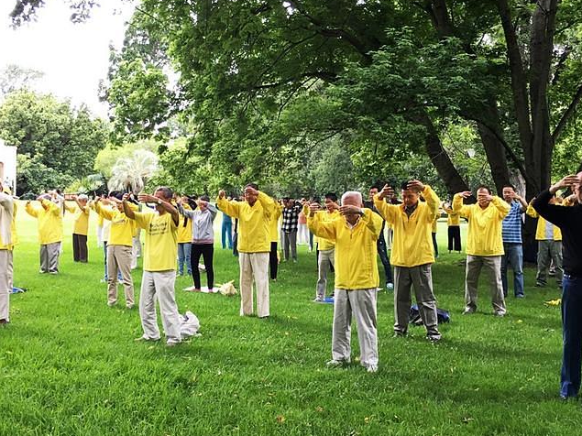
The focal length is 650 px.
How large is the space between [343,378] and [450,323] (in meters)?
3.78

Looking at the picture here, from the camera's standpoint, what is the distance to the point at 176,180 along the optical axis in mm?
19834

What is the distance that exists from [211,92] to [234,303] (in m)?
7.31

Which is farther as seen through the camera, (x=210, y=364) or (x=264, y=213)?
(x=264, y=213)

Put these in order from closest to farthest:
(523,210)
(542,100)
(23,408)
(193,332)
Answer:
(23,408)
(193,332)
(523,210)
(542,100)

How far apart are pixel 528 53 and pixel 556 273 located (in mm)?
7117

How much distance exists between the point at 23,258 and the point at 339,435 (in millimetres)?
15319

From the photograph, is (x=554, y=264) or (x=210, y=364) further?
(x=554, y=264)

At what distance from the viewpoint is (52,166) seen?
6126 cm

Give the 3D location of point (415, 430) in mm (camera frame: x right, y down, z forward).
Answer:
(1000, 1700, 5330)

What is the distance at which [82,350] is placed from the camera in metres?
7.47

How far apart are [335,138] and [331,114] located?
22247 mm

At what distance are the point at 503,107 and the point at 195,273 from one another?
10.3 meters

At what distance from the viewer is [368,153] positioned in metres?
17.9

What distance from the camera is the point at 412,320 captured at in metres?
9.96

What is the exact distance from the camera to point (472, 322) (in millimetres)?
10089

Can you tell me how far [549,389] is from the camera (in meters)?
6.50

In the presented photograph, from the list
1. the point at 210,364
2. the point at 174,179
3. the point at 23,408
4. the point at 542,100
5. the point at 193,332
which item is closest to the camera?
the point at 23,408

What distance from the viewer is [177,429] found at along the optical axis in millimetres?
5245

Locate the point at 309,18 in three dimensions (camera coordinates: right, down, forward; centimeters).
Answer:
(46, -504, 1615)

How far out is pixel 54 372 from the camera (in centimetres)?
656

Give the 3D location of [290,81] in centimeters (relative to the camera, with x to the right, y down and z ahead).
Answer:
(-3, -386, 1806)

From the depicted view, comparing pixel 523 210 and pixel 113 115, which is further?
pixel 113 115
